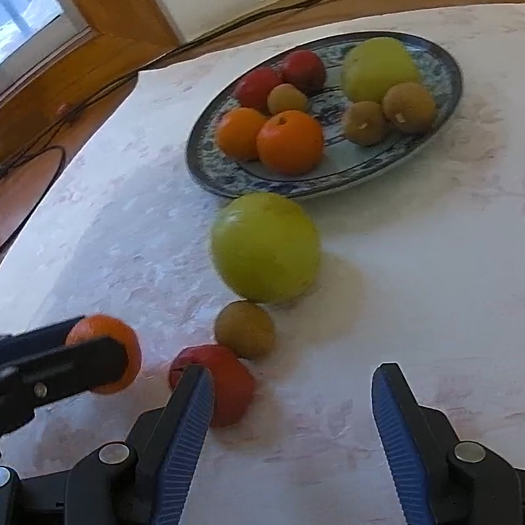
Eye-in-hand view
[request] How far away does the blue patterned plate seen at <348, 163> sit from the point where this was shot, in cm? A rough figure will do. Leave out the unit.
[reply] 21
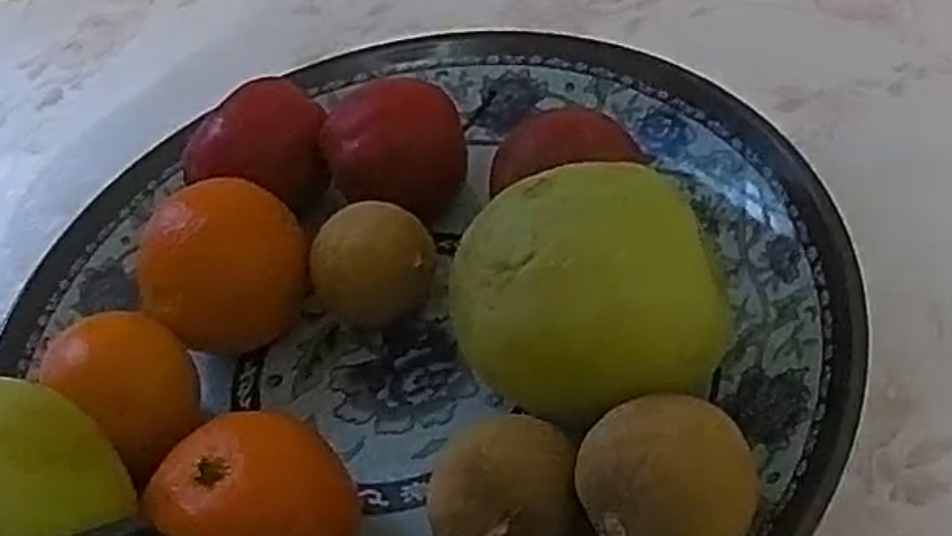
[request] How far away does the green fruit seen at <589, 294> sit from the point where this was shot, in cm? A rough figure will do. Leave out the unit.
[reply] 14
